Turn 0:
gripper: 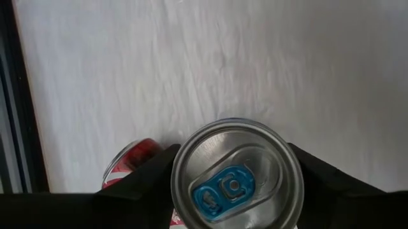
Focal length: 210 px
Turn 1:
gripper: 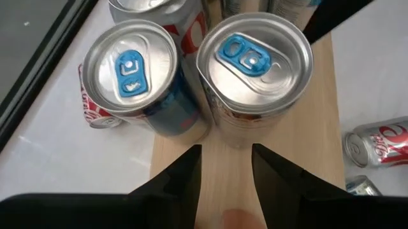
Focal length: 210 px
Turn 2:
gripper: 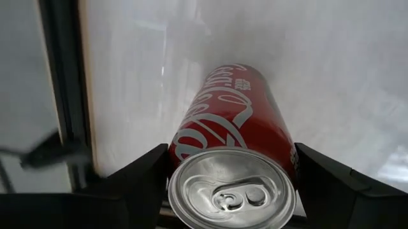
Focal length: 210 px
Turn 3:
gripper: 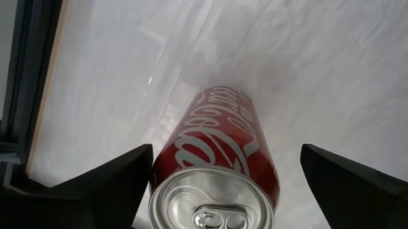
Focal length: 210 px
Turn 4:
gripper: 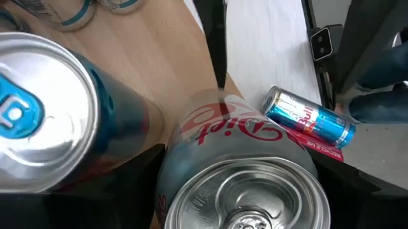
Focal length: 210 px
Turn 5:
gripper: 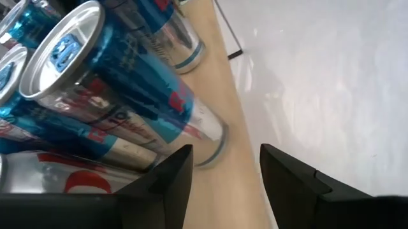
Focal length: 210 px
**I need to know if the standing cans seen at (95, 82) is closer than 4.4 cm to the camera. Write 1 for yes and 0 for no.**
0

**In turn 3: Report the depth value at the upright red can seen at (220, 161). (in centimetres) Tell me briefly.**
Somewhere near 8.5 cm.

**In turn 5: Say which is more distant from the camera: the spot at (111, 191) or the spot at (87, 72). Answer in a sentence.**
The spot at (111, 191), it's more distant.

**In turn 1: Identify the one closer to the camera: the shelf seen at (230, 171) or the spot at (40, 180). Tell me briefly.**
Looks like the shelf seen at (230, 171).

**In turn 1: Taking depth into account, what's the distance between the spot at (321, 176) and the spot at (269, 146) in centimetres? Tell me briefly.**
Estimated: 5.6 cm.

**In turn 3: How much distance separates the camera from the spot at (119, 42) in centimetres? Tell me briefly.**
18.5 cm.

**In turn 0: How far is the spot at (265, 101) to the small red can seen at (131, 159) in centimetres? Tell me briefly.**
13.6 cm or so.

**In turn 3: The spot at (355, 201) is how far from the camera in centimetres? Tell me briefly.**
Looks like 7.1 cm.

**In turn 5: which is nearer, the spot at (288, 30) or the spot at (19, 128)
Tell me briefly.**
Going with the spot at (19, 128).

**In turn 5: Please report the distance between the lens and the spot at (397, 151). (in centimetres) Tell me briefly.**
24.0 cm, roughly.

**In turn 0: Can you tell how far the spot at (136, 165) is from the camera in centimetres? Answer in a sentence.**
The depth is 16.6 cm.

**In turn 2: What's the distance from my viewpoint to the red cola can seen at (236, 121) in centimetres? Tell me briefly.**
8.8 cm from the camera.

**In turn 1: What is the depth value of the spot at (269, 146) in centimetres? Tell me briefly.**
Around 21.2 cm.

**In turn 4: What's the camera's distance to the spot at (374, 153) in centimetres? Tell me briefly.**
Estimated at 122.0 cm.

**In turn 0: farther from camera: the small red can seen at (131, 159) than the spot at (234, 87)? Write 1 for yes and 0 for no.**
0

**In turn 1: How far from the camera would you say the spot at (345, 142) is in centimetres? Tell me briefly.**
About 32.6 cm from the camera.

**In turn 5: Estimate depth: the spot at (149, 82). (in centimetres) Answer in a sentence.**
It's about 10.5 cm away.

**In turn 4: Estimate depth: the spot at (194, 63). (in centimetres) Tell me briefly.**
Depth: 20.2 cm.

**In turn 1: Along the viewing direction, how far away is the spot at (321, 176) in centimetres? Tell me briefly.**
Maybe 19.8 cm.

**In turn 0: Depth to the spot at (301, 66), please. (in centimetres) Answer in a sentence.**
The spot at (301, 66) sits about 20.0 cm away.

